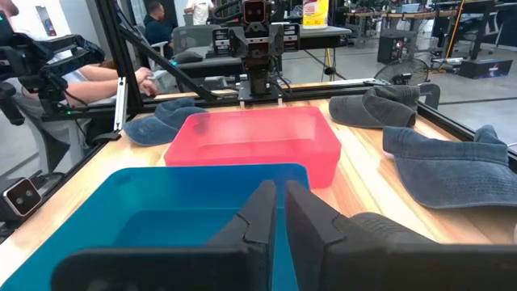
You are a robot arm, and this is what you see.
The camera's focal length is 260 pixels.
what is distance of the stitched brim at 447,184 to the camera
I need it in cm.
33.0 cm
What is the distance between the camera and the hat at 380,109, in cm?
55.6 cm
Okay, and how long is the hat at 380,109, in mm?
192 mm
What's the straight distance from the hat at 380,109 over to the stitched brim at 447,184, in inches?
10.3 in
